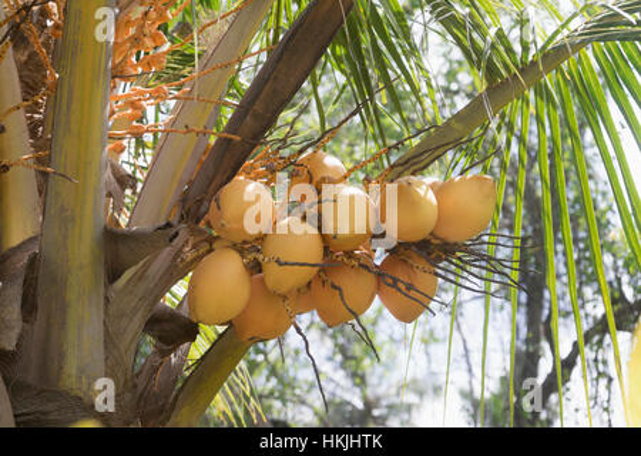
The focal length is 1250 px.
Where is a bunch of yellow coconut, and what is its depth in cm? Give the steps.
Pixel: (328, 248)
Opposite edges: (191, 282), (493, 208)
Apparent span = sqrt((493 - 191)^2 + (282 - 208)^2) = 311 px
Actual span: about 81.9 cm
Depth = focal length * actual span / apparent span = 1250 * 81.9 / 311 = 329.2 cm
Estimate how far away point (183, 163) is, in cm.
338.9
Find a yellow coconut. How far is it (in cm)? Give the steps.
Pixel: (218, 288)
Opposite edges: (205, 324), (232, 250)
Apparent span = sqrt((232 - 205)^2 + (324 - 250)^2) = 79 px
Actual span: about 20.3 cm
Depth = focal length * actual span / apparent span = 1250 * 20.3 / 79 = 321.2 cm
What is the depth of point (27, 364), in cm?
306.3
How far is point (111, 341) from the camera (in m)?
3.14
